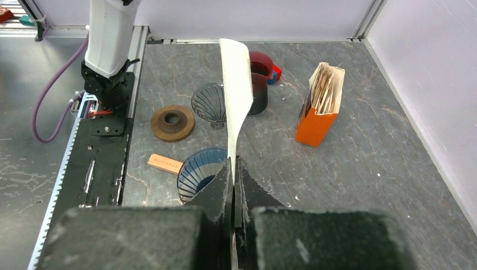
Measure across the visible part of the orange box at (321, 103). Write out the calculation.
True span ≈ 17.9 cm
Edges: (310, 144), (332, 66)
Span in pixels = √((332 − 310)² + (144 − 66)²) = 81 px
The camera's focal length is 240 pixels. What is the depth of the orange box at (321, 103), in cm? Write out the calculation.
Depth = focal length × true span / span in pixels = 240 × 17.9 / 81 = 53.0 cm
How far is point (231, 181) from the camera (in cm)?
10.5
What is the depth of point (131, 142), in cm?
54.6
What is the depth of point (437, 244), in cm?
47.2
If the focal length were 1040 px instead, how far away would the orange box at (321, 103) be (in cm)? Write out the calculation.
Depth = focal length × true span / span in pixels = 1040 × 17.9 / 81 = 229.8 cm
